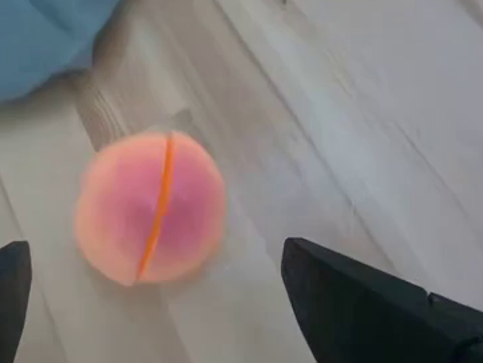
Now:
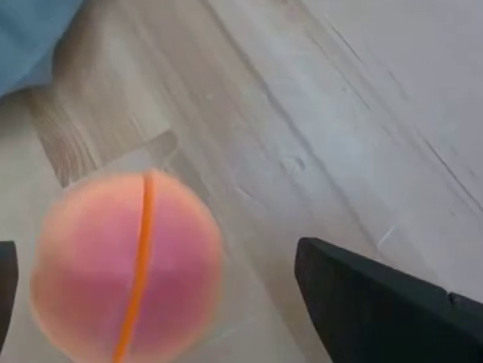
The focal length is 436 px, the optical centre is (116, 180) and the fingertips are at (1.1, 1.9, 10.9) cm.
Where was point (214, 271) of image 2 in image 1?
[218, 209]
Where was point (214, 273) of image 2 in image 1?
[218, 211]
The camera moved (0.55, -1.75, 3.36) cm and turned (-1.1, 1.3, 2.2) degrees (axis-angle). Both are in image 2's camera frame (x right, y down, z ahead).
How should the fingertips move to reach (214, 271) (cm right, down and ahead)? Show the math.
Match in image 1: (218, 209)
Lens distortion: small
Corrected for the turn = (218, 209) rotated by (1.1, -1.3, -2.2) degrees = (208, 197)
Disparity in y = 197 - 271 = -74 px
Pixels from centre = 197 - 180 = 17 px
Depth = (focal length * move down - pixels from centre * move ahead) / disparity = (436 * (-1.75) - 17 * 3.36) / (-74) = (-763 - 57.12) / (-74) = -820.12 / (-74) = 11.1 cm
Right of the camera = (x - centre x) * depth / focal length = (214 - 116) * 11.1 / 436 = 2.5 cm
Down from the camera = (y - centre y) * depth / focal length = (271 - 180) * 11.1 / 436 = 2.3 cm
From the fingertips = (right, down, depth) - fingertips = (2.5, 2.3, 11.1) - (1.1, 1.9, 10.9) = (1.4, 0.4, 0.2) cm
Between the fingers? yes
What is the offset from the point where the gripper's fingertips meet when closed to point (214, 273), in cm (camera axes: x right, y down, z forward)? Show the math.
Match in image 1: (218, 211)
Lens distortion: small
Corrected for the turn = (218, 211) rotated by (1.1, -1.3, -2.2) degrees = (208, 199)
Disparity in y = 199 - 273 = -74 px
Pixels from centre = 199 - 180 = 19 px
Depth = (focal length * move down - pixels from centre * move ahead) / disparity = (436 * (-1.75) - 19 * 3.36) / (-74) = (-763 - 63.84) / (-74) = -826.84 / (-74) = 11.2 cm
Right of the camera = (x - centre x) * depth / focal length = (214 - 116) * 11.2 / 436 = 2.5 cm
Down from the camera = (y - centre y) * depth / focal length = (273 - 180) * 11.2 / 436 = 2.4 cm
From the fingertips = (right, down, depth) - fingertips = (2.5, 2.4, 11.2) - (1.1, 1.9, 10.9) = (1.4, 0.5, 0.3) cm
Between the fingers? yes
